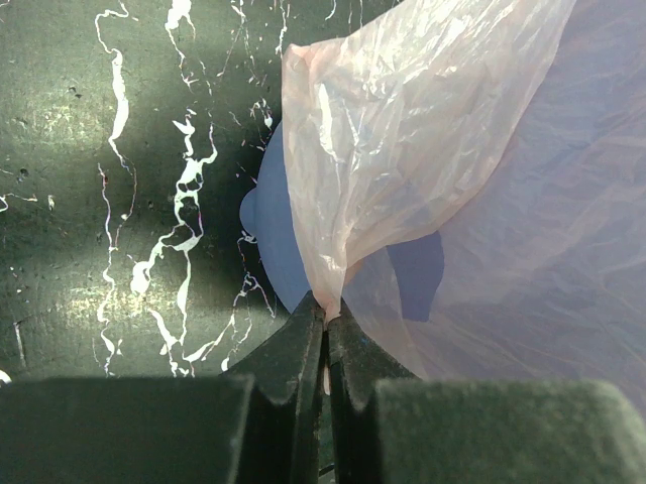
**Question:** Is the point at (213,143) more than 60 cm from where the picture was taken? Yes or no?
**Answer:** No

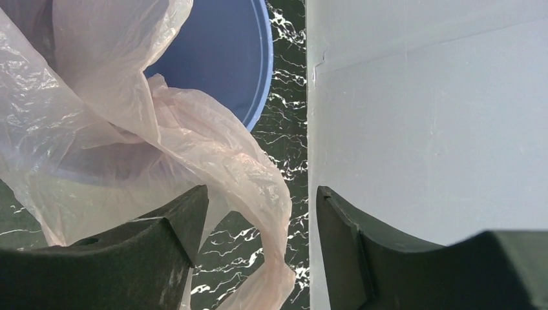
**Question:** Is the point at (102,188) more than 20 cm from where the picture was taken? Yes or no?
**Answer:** No

